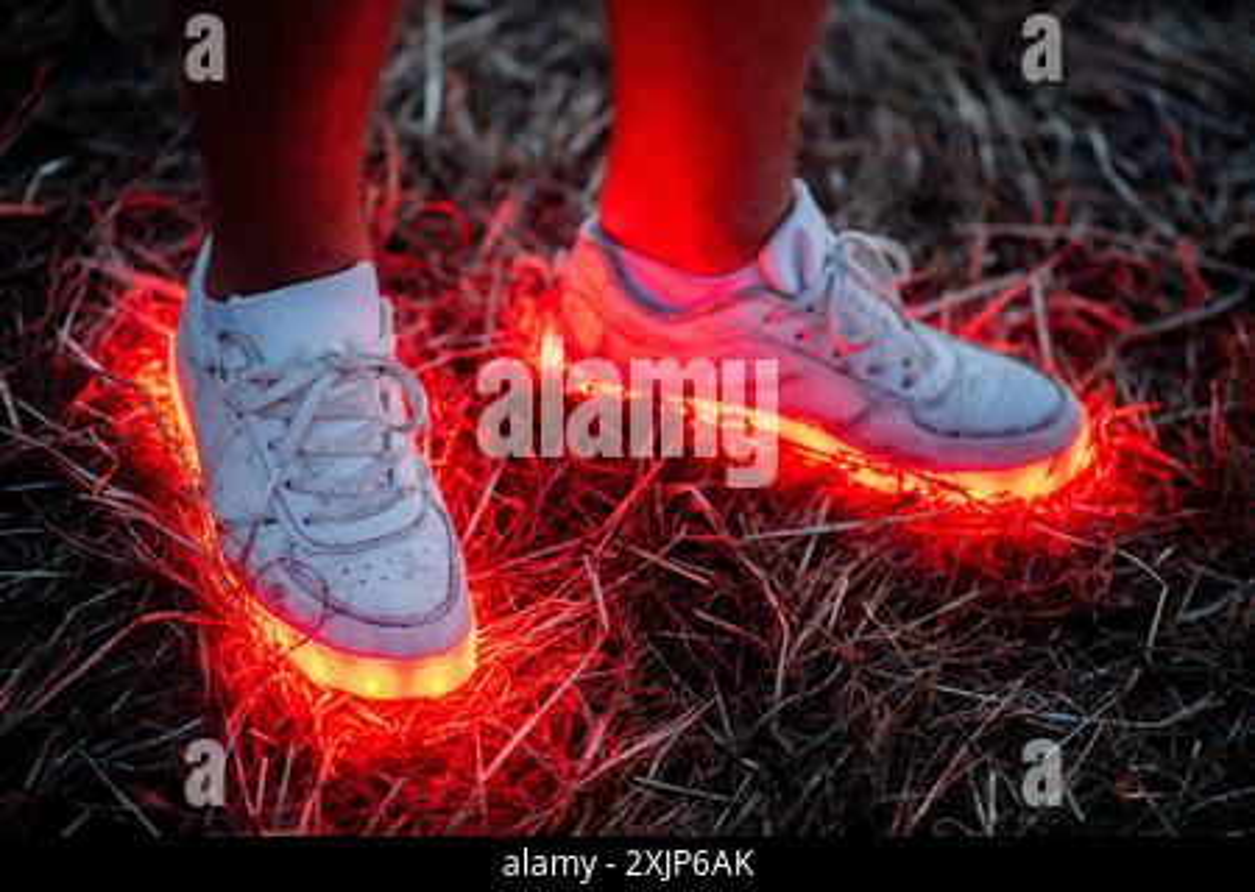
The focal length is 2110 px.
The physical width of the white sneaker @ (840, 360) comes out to four inches.
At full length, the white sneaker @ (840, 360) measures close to eleven inches.
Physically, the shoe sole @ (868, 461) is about eleven inches in length.
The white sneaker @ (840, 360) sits forty-three inches from the camera.
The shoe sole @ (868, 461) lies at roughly forty-four inches from the camera.
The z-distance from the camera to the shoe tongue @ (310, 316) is thirty-eight inches.
